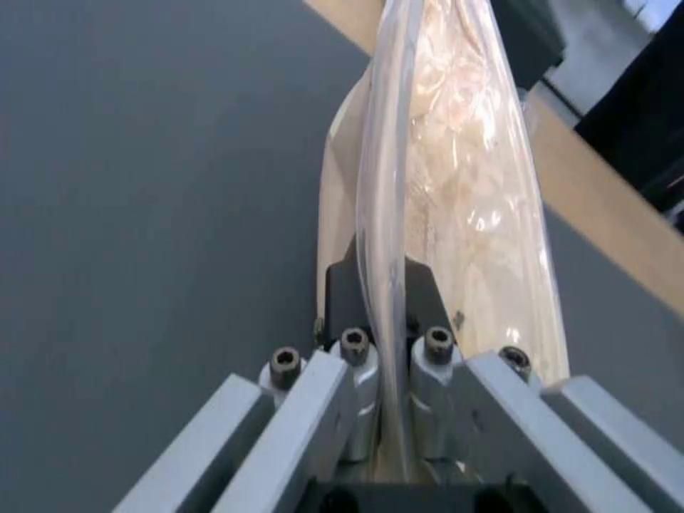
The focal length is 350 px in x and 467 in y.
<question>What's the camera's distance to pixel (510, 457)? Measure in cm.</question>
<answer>I'd estimate 7.3 centimetres.</answer>
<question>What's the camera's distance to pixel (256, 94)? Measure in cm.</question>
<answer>I'd estimate 25.6 centimetres.</answer>
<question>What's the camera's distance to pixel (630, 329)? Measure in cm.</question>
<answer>I'd estimate 40.8 centimetres.</answer>
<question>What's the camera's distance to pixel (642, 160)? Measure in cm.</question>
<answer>I'd estimate 95.5 centimetres.</answer>
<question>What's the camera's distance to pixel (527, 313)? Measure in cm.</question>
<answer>I'd estimate 16.9 centimetres.</answer>
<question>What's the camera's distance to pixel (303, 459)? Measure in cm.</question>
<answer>I'd estimate 6.6 centimetres.</answer>
